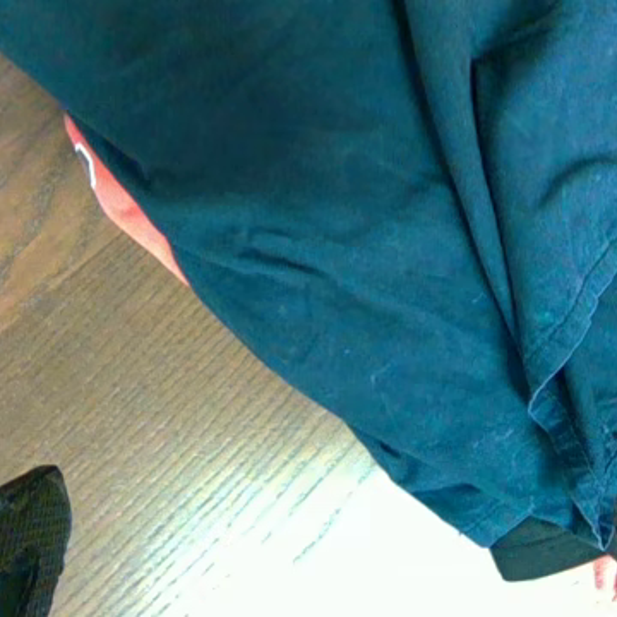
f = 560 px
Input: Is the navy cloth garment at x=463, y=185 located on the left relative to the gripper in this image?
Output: no
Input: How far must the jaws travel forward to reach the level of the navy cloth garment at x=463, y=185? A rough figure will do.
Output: 14cm in the pointing direction.
